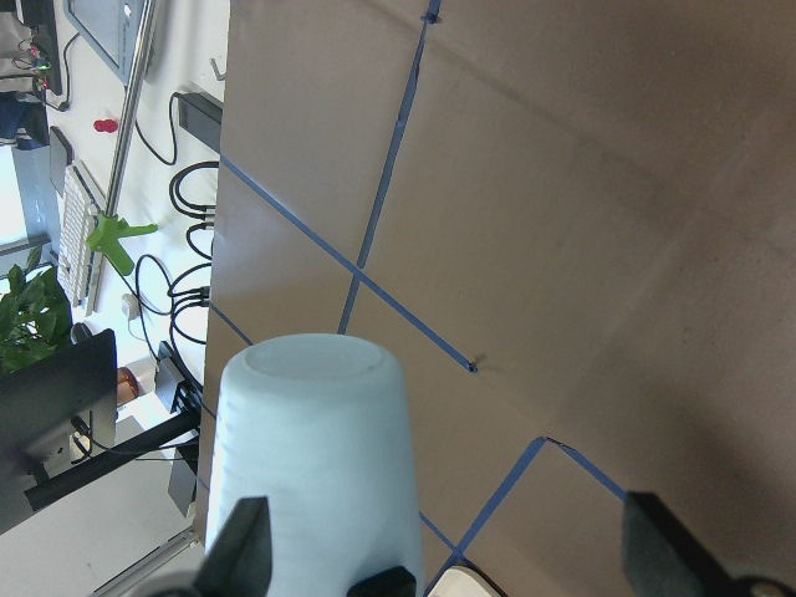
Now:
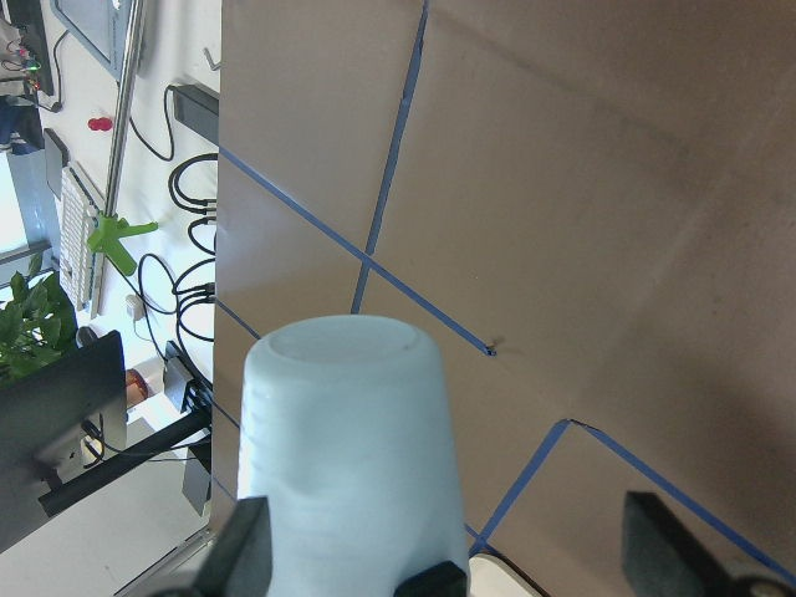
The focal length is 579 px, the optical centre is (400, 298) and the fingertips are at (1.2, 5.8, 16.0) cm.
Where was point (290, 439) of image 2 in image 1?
[259, 448]
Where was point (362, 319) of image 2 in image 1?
[334, 338]
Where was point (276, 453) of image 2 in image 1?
[246, 460]
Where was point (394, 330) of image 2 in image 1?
[362, 350]
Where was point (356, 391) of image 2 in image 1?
[323, 404]
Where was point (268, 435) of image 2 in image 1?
[238, 443]
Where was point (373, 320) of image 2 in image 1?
[344, 339]
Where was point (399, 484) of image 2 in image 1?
[360, 490]
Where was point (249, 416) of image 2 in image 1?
[223, 424]
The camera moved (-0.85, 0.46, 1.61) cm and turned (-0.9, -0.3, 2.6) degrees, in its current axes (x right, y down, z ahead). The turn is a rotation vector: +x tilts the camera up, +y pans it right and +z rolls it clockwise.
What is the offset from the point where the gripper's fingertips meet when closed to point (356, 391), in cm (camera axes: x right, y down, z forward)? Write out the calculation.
Match in image 1: (323, 404)
Lens distortion: small
With the camera's turn undone = (323, 404) rotated by (0.9, 0.3, -2.6) degrees = (331, 398)
Parallax in x = 331 − 356 = -25 px
Pixels from centre = 331 − 400 = -69 px
Depth = (focal length × move right − pixels from centre × move ahead) / parallax = (579 × (-0.85) − (-69) × 1.61) / (-25) = (-492.15 − (-111.09)) / (-25) = -381.06 / (-25) = 15.2 cm
Right of the camera = (x − centre x) × depth / focal length = (356 − 400) × 15.2 / 579 = -1.2 cm
Down from the camera = (y − centre y) × depth / focal length = (391 − 298) × 15.2 / 579 = 2.4 cm
Offset = (right, down, depth) − fingertips = (-1.2, 2.4, 15.2) − (1.2, 5.8, 16.0) = (-2.4, -3.4, -0.8) cm
Between the fingers? no
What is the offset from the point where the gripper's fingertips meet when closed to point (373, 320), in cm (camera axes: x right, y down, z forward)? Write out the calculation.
Match in image 1: (344, 339)
Lens distortion: small
With the camera's turn undone = (344, 339) rotated by (0.9, 0.3, -2.6) degrees = (349, 332)
Parallax in x = 349 − 373 = -24 px
Pixels from centre = 349 − 400 = -51 px
Depth = (focal length × move right − pixels from centre × move ahead) / parallax = (579 × (-0.85) − (-51) × 1.61) / (-24) = (-492.15 − (-82.11)) / (-24) = -410.04 / (-24) = 17.1 cm
Right of the camera = (x − centre x) × depth / focal length = (373 − 400) × 17.1 / 579 = -0.8 cm
Down from the camera = (y − centre y) × depth / focal length = (320 − 298) × 17.1 / 579 = 0.6 cm
Offset = (right, down, depth) − fingertips = (-0.8, 0.6, 17.1) − (1.2, 5.8, 16.0) = (-2.0, -5.2, 1.1) cm
Between the fingers? no
